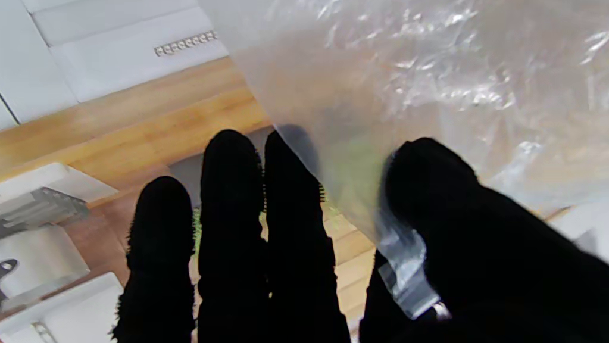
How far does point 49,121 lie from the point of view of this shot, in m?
0.280 m
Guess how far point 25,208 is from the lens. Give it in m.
0.280 m
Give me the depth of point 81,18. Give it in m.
0.272 m
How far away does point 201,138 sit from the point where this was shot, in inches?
12.8 in
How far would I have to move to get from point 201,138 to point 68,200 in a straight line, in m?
0.134 m
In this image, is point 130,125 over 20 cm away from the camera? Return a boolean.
true
